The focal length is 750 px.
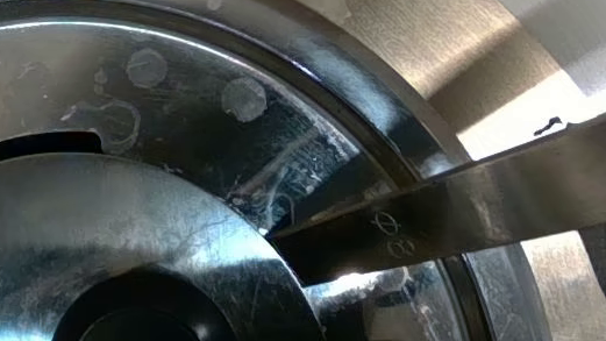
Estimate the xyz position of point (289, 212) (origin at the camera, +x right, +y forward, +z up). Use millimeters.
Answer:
(-4, 180, -10)

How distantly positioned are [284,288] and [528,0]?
0.295 feet

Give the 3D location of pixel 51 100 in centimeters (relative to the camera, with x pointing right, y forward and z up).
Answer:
(-6.1, 17.6, 1.7)

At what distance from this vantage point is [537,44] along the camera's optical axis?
0.186m

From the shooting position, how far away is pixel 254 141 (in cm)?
18.0

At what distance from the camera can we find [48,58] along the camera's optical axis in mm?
177

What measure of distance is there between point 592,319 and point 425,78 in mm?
68

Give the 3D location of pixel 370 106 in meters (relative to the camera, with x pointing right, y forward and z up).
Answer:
(0.015, 0.182, 0.015)

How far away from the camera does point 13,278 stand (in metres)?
0.151

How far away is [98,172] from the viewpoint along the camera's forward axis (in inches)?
6.42

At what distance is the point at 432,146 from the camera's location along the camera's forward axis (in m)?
0.183

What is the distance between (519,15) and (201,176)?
0.278 feet

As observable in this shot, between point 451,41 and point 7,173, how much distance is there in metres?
0.107

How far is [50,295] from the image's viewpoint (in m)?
0.153

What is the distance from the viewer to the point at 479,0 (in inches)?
7.29

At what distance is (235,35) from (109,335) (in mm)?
76

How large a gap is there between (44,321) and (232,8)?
84 mm

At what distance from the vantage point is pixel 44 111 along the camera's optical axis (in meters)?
0.176
